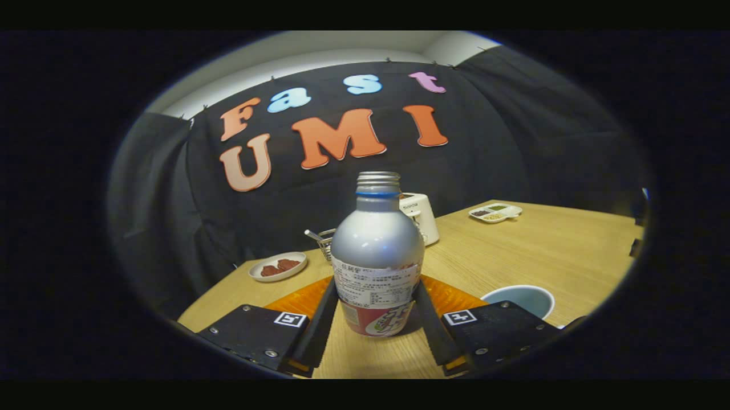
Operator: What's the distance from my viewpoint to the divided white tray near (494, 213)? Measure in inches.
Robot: 19.9 in.
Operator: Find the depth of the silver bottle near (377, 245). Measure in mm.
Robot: 101 mm.
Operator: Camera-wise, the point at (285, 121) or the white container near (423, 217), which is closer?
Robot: The white container near (423, 217).
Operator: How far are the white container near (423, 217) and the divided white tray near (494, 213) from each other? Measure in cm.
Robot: 26.6 cm.
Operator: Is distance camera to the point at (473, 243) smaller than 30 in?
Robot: Yes.
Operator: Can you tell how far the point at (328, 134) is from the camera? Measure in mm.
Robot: 737 mm.
